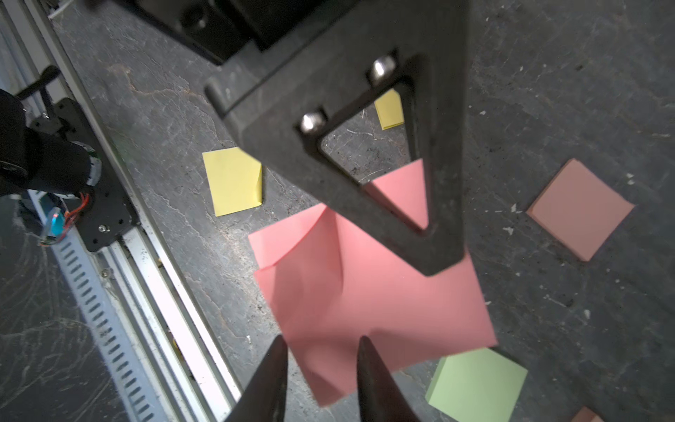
Scanning the photo from top to bottom, which of the pink page seen at column 341, row 291 or the thin green page seen at column 476, row 383 would you reach first?
Options: the pink page | the thin green page

the pink page

Suppose the pink page seen at column 341, row 291 and the thin green page seen at column 476, row 383 traded spots. Would the pink page seen at column 341, row 291 then be nearer the camera than the thin green page seen at column 476, row 383?
Options: no | yes

no

In the picture, if the pink page seen at column 341, row 291 slid a little to the right, would the sideways gap between the pink page seen at column 341, row 291 and the thin green page seen at column 476, row 383 widen?
Options: no | yes

no

If x-coordinates increased from the right edge toward the left edge, would the thin green page seen at column 476, row 383 have a lower x-coordinate than the pink page seen at column 341, row 291?
Options: yes | no

yes

